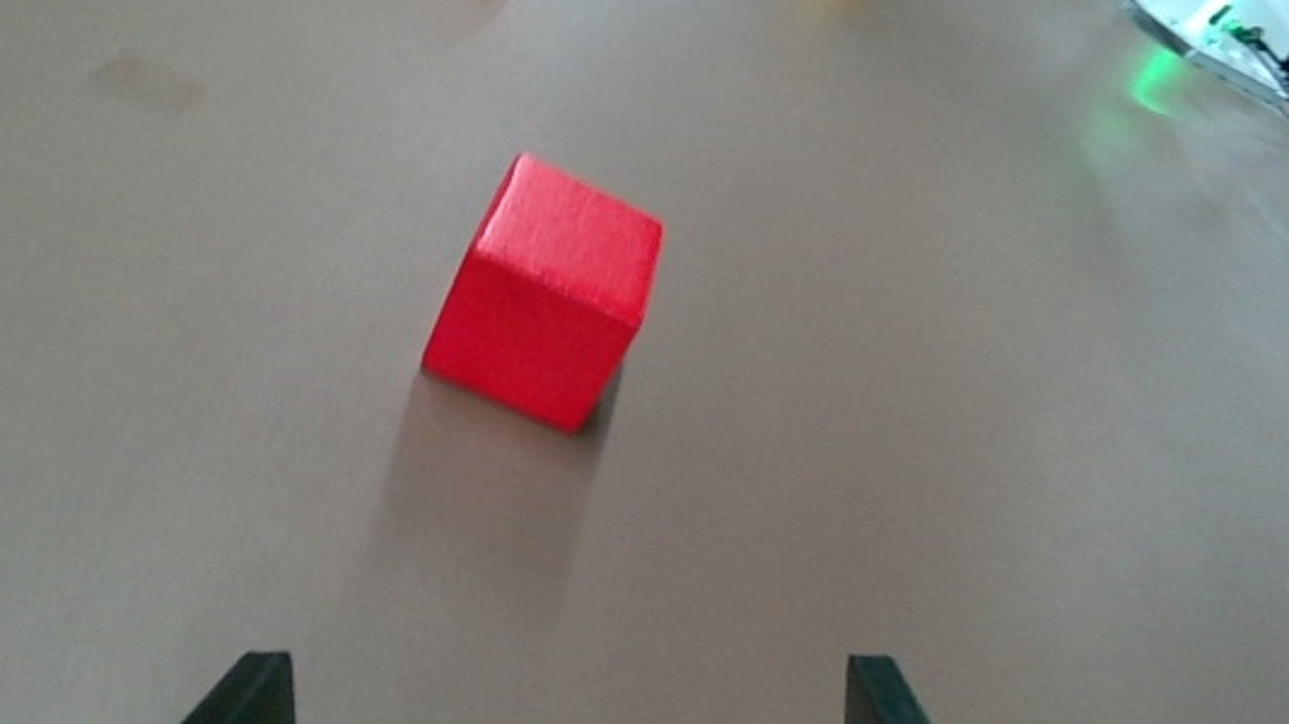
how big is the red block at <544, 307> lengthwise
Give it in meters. 0.067 m
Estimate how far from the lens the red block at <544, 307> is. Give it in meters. 0.245 m
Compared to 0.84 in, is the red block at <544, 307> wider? Yes
